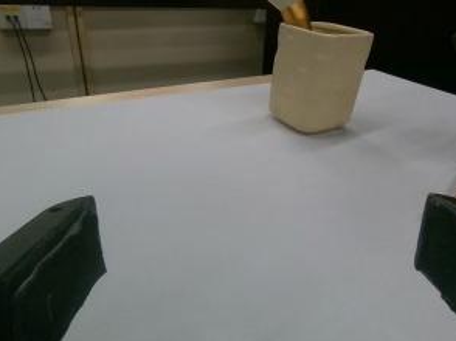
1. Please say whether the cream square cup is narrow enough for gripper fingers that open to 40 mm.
no
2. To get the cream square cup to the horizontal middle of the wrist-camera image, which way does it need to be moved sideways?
left
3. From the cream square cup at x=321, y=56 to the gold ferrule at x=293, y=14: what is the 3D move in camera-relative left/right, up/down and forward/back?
left: 24 mm, then up: 53 mm, then forward: 21 mm
